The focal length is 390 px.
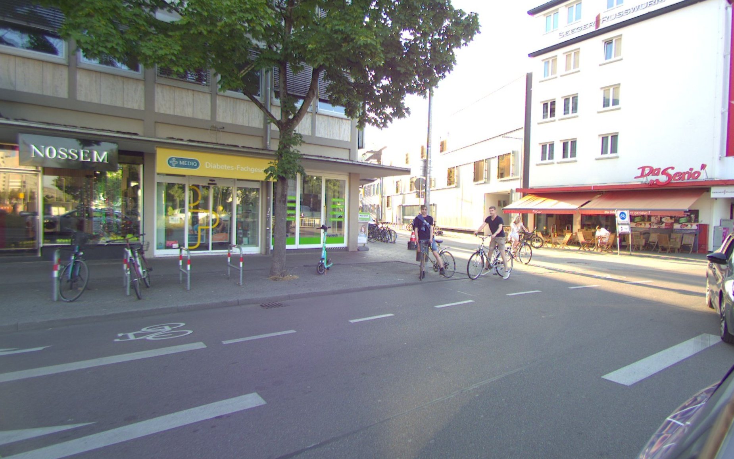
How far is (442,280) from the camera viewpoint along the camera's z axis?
9849 mm

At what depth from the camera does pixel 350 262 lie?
12.3m

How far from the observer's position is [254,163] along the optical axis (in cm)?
1165

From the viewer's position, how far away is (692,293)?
821 cm

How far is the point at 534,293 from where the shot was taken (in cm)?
818

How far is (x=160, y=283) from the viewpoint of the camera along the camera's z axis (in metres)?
8.13

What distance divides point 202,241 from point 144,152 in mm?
4552

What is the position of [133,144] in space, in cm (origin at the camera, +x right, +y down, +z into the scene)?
(-621, -216, 1038)

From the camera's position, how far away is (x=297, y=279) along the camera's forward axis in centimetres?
905

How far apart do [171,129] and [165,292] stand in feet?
21.2

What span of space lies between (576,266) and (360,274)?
720 centimetres

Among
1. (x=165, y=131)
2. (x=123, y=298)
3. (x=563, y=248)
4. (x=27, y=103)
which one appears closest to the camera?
(x=123, y=298)

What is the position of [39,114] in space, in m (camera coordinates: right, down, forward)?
(-8.41, -2.85, 9.99)

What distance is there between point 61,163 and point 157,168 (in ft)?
6.52

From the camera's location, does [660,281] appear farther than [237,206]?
No

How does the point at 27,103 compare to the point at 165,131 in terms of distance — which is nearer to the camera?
the point at 27,103

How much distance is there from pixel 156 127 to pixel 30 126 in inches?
134

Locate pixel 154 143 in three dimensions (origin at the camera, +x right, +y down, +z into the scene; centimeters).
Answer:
(-547, -213, 1006)

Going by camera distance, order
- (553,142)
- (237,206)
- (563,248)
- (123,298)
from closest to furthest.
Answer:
1. (123,298)
2. (237,206)
3. (563,248)
4. (553,142)

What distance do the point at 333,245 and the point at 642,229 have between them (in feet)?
59.8

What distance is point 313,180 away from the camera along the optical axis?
60.7 ft

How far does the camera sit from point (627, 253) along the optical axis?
18606 millimetres

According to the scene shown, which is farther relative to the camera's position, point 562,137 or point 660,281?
point 562,137
